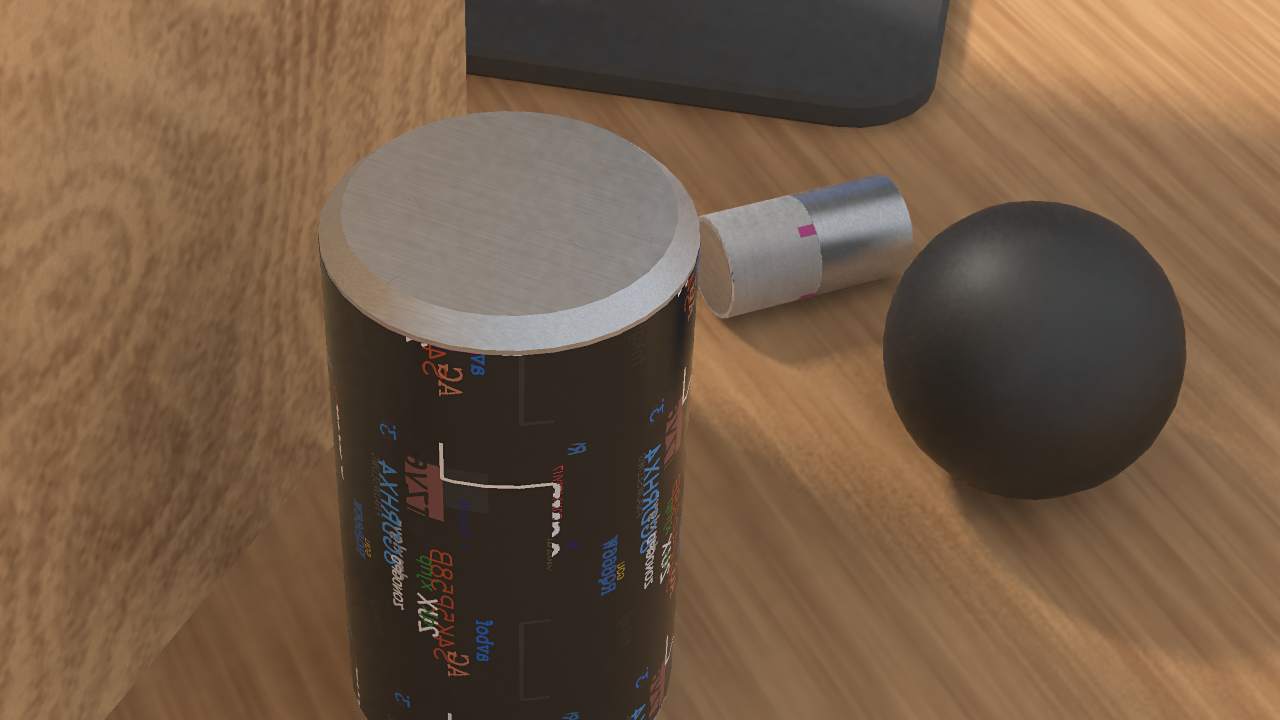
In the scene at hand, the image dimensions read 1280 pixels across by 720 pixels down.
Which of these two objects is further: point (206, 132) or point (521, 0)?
point (521, 0)

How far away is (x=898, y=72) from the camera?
2.020 feet

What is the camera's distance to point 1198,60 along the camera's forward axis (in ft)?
2.11

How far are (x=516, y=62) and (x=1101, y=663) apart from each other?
0.817ft

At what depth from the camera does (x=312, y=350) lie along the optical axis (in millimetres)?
483

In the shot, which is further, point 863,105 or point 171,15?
point 863,105

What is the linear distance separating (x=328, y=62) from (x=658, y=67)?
0.18m

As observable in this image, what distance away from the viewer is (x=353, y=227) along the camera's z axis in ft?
1.22

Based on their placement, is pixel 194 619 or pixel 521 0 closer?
pixel 194 619

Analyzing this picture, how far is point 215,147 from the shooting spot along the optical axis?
417 millimetres

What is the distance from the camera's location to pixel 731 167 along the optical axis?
59.6 cm

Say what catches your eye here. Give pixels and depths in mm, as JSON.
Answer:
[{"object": "battery", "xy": [803, 245], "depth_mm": 536}]

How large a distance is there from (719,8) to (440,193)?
0.27m

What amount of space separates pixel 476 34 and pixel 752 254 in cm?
13.5

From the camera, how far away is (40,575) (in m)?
0.41

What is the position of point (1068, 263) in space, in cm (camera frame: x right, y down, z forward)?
(9.0, -2.0, 46.3)

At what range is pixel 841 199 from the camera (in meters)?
0.54

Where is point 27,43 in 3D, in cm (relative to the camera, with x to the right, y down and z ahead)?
(-9.8, -5.1, 35.2)
